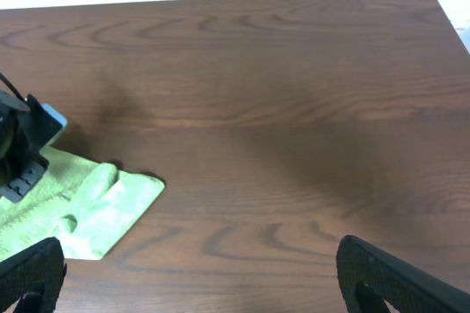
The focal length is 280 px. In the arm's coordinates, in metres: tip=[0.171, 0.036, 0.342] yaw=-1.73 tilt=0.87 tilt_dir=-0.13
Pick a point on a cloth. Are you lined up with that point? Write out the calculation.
Cloth: at (89, 199)
Spot straight below the gripper: (204, 282)
Gap right in the image ≈ -0.175 m
Gap up in the image ≈ 0.115 m
Image right, in the arm's axes = (cos(yaw), sin(yaw)) = (cos(-1.73), sin(-1.73)) = (-0.159, -0.987)
Image up, in the arm's axes = (-sin(yaw), cos(yaw)) = (0.987, -0.159)
Move = gap right × image right + gap up × image up = -0.175 × (-0.159, -0.987) + 0.115 × (0.987, -0.159) = (0.141, 0.154) m
Goal = tip + move = (0.171, 0.036) + (0.141, 0.154) = (0.312, 0.190) m
Length of the move = √(0.141² + 0.154²) = 0.209 m
Lined up (within 0.02 m)? 0.209 ≥ 0.02, so no
